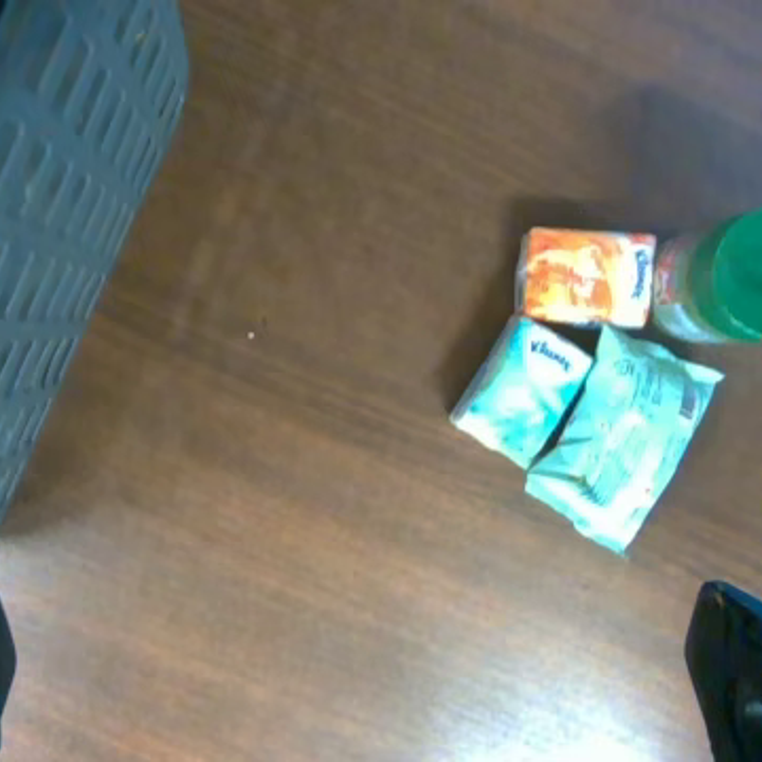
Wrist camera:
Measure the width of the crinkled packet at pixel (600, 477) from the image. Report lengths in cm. ~6.3 centimeters
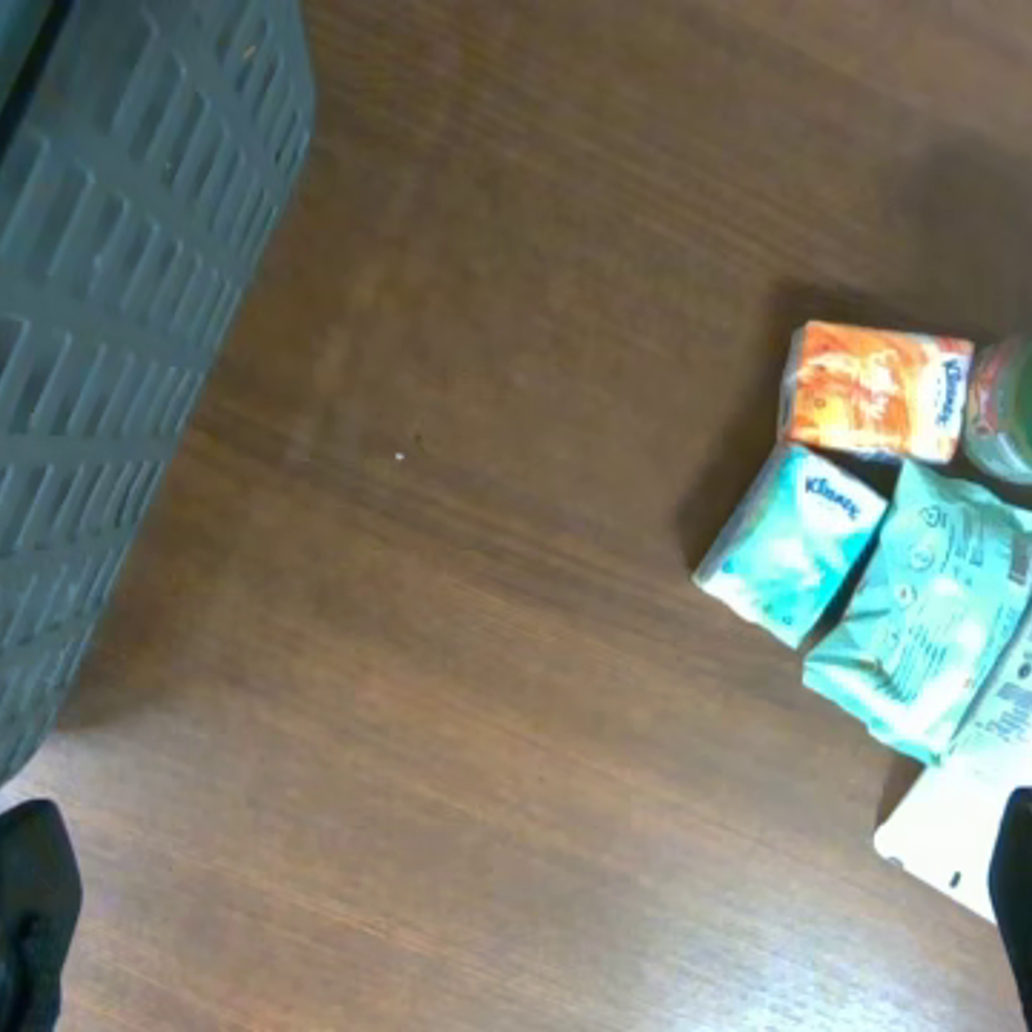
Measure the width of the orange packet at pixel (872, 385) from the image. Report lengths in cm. ~5.2 centimeters
